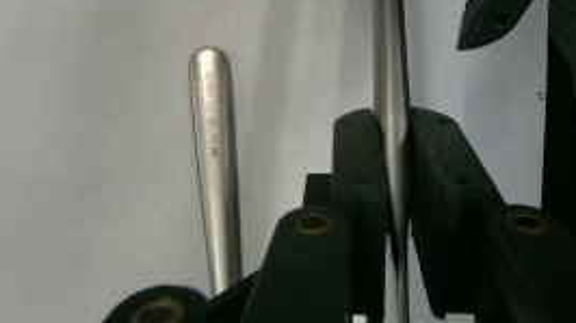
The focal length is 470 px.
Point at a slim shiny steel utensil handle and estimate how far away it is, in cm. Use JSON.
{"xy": [211, 74], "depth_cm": 16.4}
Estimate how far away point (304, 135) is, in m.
0.16
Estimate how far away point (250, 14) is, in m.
0.17
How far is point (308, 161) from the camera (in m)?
0.16
